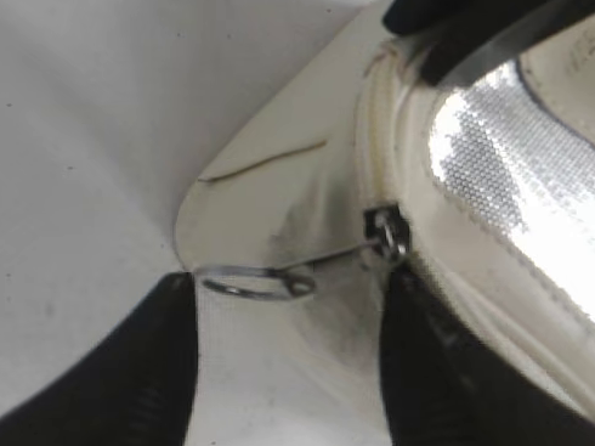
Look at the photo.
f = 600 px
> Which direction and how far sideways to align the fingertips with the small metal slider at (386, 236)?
Right 1.9 centimetres.
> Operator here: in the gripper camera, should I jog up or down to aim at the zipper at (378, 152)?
Up.
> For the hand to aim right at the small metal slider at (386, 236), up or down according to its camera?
Up.
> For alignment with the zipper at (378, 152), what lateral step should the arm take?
Right 1.8 centimetres.
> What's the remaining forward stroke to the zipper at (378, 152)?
1.2 centimetres.
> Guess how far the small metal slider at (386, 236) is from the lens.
11.6 centimetres.
